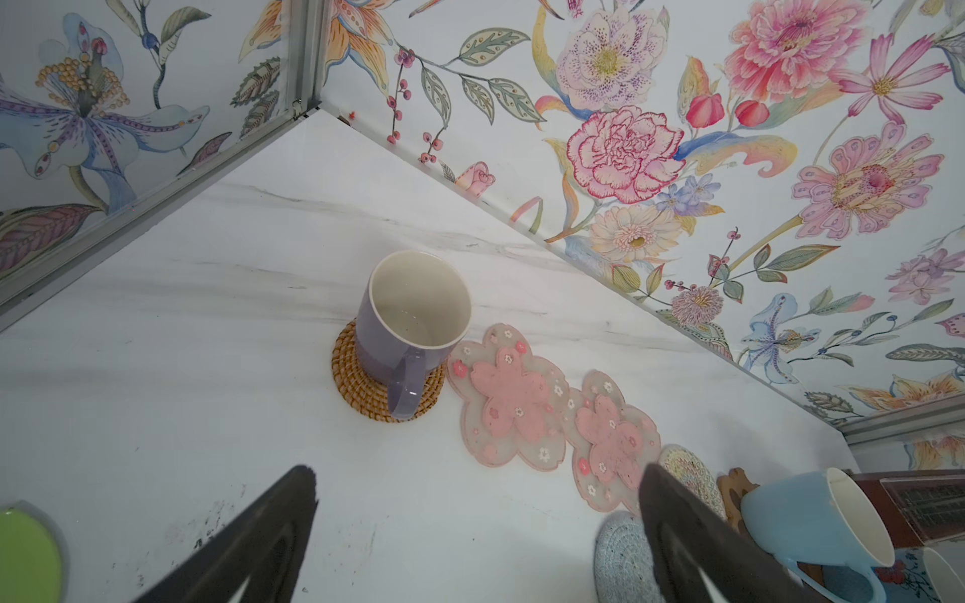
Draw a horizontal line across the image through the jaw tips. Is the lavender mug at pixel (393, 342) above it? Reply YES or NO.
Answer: YES
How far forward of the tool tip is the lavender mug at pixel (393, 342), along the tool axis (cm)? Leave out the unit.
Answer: 14.3
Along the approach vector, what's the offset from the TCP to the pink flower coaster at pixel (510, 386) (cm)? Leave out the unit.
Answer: 22.9
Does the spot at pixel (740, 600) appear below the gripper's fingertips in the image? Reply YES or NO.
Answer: YES
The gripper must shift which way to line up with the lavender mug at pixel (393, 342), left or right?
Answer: left
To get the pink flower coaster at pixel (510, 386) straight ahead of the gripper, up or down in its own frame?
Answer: down
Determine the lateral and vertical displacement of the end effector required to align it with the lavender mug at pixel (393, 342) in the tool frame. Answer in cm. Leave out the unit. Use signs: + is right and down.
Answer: (-5.8, 5.1)
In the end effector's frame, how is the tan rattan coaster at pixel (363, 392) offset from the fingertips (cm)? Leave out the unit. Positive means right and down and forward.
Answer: (-9.6, 11.7, 16.7)
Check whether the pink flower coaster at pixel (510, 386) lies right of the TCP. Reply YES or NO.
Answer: YES
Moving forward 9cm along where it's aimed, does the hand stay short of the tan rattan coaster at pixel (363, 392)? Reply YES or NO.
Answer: YES
